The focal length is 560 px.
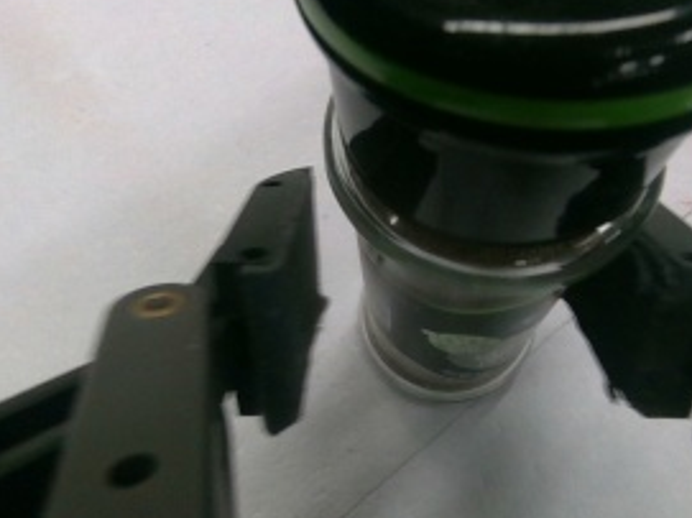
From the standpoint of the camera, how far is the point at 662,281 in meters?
0.070

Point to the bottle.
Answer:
(468, 215)

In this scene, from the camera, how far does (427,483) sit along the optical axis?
0.122m

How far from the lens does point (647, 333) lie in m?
0.071

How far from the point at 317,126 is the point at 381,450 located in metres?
0.094

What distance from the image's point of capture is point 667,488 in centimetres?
11.6

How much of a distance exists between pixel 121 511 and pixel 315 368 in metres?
0.091

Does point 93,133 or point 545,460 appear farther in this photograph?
point 93,133

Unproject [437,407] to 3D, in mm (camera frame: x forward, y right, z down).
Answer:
(129, 22, 35)

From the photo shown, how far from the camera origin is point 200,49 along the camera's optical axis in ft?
0.601

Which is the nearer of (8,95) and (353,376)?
(353,376)

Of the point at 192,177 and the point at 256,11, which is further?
the point at 256,11

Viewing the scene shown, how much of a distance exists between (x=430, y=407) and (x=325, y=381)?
2.6cm

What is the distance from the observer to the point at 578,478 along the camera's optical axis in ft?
0.390

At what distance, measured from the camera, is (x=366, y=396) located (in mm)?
132

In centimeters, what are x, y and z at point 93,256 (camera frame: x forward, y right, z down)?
(15.5, -6.6, -0.1)

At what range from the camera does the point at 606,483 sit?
11.8cm

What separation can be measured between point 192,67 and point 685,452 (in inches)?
6.87
